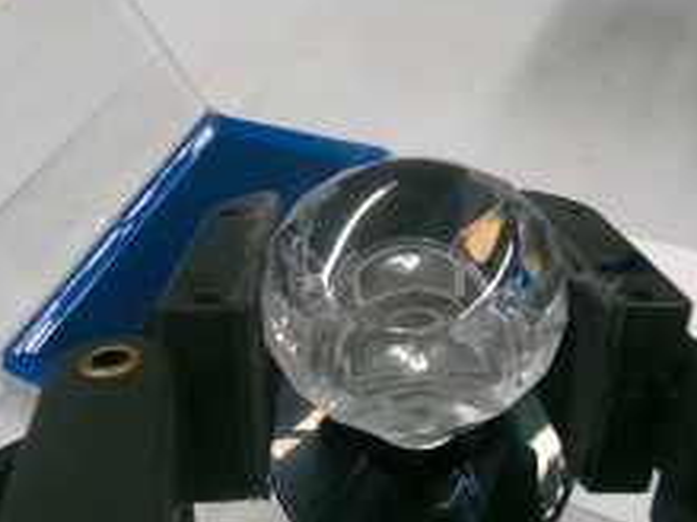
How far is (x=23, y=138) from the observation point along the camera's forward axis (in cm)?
28.3

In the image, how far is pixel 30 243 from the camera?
0.939 feet

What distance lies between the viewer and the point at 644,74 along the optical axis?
295mm

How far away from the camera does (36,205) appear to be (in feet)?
0.99

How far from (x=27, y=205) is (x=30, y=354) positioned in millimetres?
99

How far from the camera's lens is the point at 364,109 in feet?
1.01

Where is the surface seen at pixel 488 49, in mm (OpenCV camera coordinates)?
(65, -97, 323)

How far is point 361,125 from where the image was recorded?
11.85 inches

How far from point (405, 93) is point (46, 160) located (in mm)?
164

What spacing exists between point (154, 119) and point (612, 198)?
206 mm

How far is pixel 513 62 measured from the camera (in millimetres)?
314

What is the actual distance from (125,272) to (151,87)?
13.3 cm

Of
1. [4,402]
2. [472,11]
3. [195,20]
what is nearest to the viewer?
[4,402]

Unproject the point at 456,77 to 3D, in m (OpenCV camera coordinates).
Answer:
(0.049, -0.082, 0.312)

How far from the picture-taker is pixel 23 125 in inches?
10.86

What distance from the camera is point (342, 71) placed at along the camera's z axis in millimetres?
329

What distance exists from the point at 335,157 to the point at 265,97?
73mm

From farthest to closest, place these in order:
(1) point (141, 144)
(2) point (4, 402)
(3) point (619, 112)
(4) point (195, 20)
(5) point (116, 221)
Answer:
(4) point (195, 20) → (1) point (141, 144) → (3) point (619, 112) → (5) point (116, 221) → (2) point (4, 402)

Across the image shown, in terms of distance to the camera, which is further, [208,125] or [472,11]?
[472,11]

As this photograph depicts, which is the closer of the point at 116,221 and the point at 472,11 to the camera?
the point at 116,221

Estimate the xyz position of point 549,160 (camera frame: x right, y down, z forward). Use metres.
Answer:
(0.078, -0.039, 0.271)

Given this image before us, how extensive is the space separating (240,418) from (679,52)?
0.29 metres
